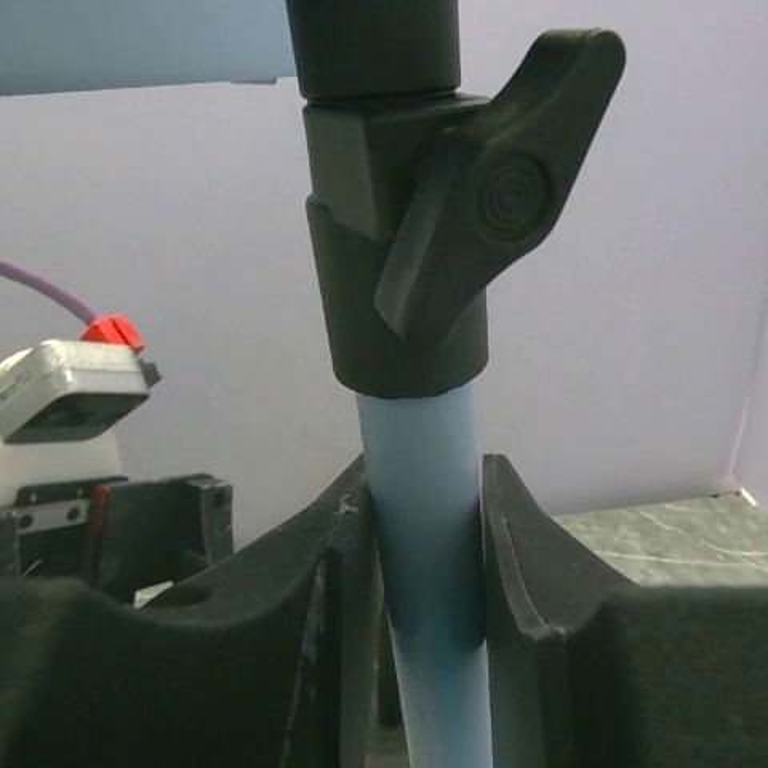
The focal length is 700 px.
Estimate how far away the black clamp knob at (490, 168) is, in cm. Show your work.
True size: about 1.8 cm
Opposite edges: (450, 129), (550, 227)
Apparent size = sqrt((550 - 450)^2 + (227 - 129)^2) = 140 px
Distance = focal length * true size / apparent size = 700 * 1.8 / 140 = 9.0 cm
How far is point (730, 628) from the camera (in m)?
0.03
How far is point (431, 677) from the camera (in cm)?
13.3
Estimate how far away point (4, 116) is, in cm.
56.5
